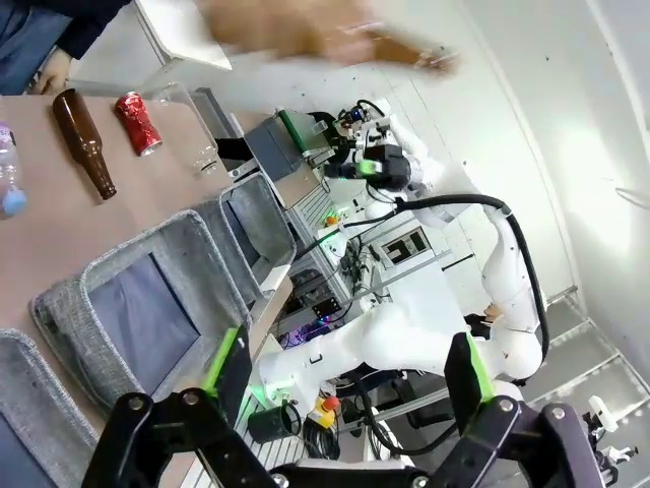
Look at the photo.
What depth would a depth sensor at the camera report for the surface at x=371, y=249? In centimeters, please.
259 cm.
What's the distance to the surface at x=24, y=125 from the camera position? In centimeters, please.
39 cm.
which one closer to camera, the surface at x=485, y=89 or the surface at x=269, y=360?
The surface at x=269, y=360.
Is the surface at x=290, y=147 less than 100 cm out from the lens?
No.
Let me check the distance from the surface at x=485, y=89 to the surface at x=371, y=249. In centimeters, please.
157 cm.
From the camera, how far is the surface at x=306, y=240? In centimeters, please.
202 cm.
